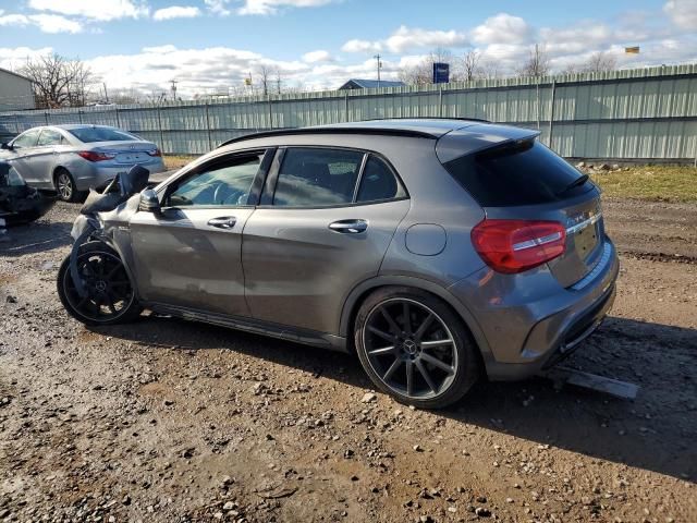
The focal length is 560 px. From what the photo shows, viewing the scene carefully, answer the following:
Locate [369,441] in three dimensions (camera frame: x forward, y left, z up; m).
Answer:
(3.18, -0.12, -1.02)

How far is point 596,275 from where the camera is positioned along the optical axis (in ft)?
11.2

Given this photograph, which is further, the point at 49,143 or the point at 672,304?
the point at 49,143

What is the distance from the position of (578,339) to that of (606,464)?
701mm

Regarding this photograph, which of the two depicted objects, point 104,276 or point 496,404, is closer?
point 496,404

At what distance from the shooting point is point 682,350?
13.3ft

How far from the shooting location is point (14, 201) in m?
9.33

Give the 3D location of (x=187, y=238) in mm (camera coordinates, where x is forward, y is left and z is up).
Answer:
(4227, 1203, 175)

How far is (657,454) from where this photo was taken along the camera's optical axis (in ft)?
9.60

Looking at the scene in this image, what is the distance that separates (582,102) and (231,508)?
16.7 m

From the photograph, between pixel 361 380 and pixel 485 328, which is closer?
pixel 485 328

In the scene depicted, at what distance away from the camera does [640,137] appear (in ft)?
52.2

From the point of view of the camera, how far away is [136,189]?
5285mm

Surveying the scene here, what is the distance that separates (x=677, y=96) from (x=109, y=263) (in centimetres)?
1573

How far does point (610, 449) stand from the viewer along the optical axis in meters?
2.99

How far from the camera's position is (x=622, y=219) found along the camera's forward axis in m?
8.82

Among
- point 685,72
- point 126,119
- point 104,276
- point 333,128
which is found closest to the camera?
point 333,128

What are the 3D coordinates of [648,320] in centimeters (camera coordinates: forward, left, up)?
(461, -245, -49)

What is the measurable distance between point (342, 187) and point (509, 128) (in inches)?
47.7

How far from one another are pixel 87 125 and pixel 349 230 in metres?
11.2

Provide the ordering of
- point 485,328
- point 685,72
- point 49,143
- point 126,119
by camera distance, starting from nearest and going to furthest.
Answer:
point 485,328 < point 49,143 < point 685,72 < point 126,119

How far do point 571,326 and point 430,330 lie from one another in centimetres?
77

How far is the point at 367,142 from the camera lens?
3.56 m
